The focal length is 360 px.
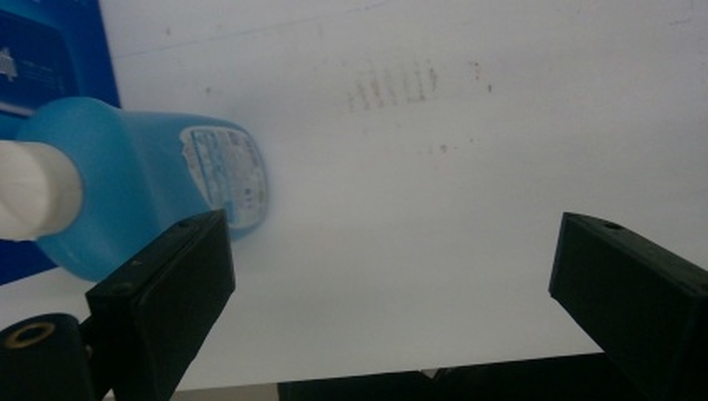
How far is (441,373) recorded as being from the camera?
0.312 meters

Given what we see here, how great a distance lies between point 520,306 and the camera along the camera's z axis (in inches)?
11.80

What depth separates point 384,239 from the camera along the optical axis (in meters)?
0.296

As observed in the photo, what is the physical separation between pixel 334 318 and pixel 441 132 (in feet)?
0.574

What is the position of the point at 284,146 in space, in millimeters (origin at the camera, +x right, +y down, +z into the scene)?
(-54, -44, 290)

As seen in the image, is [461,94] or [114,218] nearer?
[114,218]

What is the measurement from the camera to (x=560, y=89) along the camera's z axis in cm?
27.9

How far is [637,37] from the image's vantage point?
0.273m

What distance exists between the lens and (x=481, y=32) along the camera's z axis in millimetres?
274

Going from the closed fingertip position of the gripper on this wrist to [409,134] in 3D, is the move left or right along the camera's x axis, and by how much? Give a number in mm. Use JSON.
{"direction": "right", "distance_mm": 34}

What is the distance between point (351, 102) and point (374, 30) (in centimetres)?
5.7

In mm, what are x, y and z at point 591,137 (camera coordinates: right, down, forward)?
(190, -50, 284)

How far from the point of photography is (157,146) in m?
0.161

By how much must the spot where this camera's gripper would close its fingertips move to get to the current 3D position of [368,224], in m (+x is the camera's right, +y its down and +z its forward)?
(0.002, 0.013, 0.182)

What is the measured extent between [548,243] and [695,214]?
11.2 centimetres

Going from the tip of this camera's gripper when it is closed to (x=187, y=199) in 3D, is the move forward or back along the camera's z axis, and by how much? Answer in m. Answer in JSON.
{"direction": "forward", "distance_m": 0.065}

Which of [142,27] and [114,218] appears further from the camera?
[142,27]

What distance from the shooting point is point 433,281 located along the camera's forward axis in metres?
0.301

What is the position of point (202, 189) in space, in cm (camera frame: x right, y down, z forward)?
(-8.0, -0.6, 19.4)

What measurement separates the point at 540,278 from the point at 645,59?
0.187m

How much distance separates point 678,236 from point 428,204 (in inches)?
7.84

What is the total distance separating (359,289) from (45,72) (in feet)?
0.873

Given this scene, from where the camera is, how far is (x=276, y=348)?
309 mm

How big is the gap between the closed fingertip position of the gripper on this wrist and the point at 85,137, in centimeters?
11.3

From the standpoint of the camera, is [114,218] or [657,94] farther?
[657,94]
